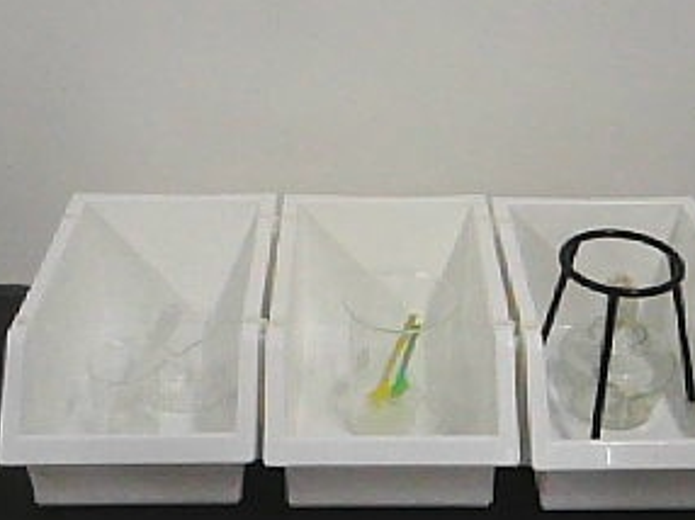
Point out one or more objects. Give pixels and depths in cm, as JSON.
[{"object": "black metal tripod stand", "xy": [567, 258], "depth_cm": 90.0}, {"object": "glass beaker with droppers", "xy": [390, 326], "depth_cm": 92.1}, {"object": "clear glassware in left bin", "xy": [134, 380], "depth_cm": 85.8}, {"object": "round glass flask", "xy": [633, 397], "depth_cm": 83.9}]
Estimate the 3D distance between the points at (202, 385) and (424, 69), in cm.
29.1
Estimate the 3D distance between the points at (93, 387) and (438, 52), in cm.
35.7
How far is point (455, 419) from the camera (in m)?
0.84
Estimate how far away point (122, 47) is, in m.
0.92
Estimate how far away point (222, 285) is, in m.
0.92
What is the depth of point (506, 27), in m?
0.91
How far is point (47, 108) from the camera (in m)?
0.94
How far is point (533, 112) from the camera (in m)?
0.94
